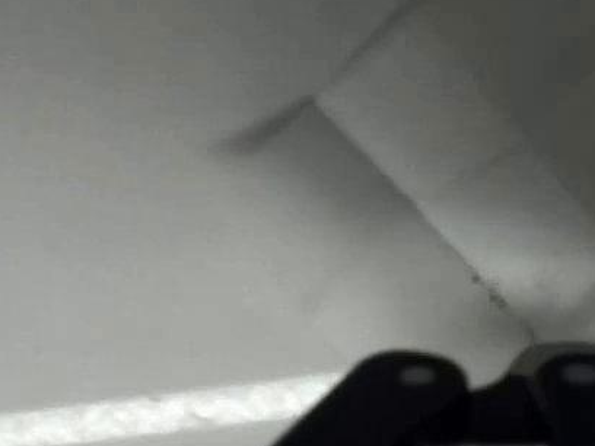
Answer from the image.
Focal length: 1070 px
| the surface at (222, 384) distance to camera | 191 millimetres. |
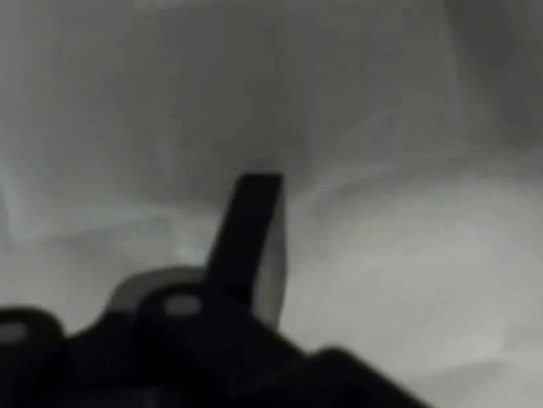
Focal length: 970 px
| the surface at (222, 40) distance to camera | 156 millimetres. |
